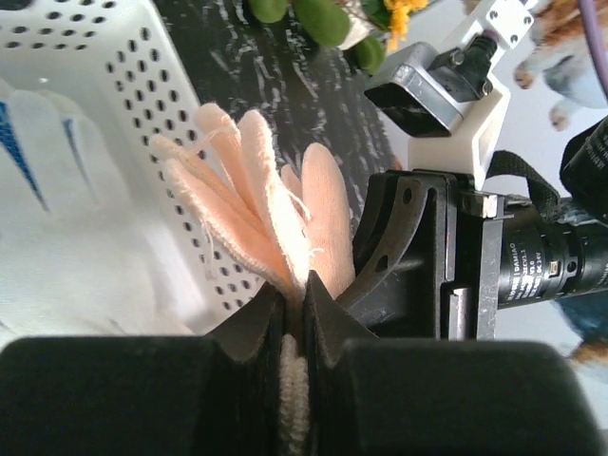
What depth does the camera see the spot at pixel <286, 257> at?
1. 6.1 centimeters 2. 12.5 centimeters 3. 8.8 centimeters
2
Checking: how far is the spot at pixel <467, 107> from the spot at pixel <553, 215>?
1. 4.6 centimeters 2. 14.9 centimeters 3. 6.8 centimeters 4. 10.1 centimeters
3
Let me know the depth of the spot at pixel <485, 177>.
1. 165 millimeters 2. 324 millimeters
1
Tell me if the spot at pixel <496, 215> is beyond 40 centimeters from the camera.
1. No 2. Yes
1
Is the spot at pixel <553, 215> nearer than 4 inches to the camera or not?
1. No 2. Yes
1
